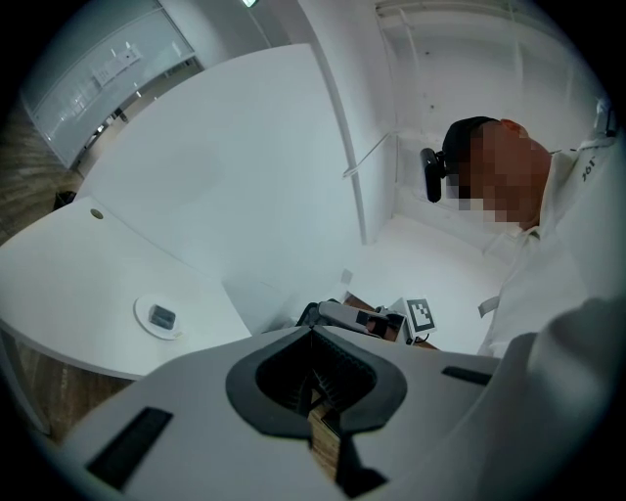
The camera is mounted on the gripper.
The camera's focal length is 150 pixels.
how far away is the point at (361, 261) from the camera in this shot
[m] No need to be exact.
2.2 m
How much farther into the scene does the point at (240, 157) lie than the point at (321, 306), in m? No need to be exact.
0.4 m
Out of the point at (430, 259) and the point at (266, 256), which is closer in?
The point at (266, 256)
What's the camera's distance to the point at (290, 279), in m? No need to be exact.
1.3 m
3 m: is the point at (447, 262) farther than that from the camera?
No
How far is the point at (321, 306) from the point at (266, 256), in m? No need to be exact.
0.9 m
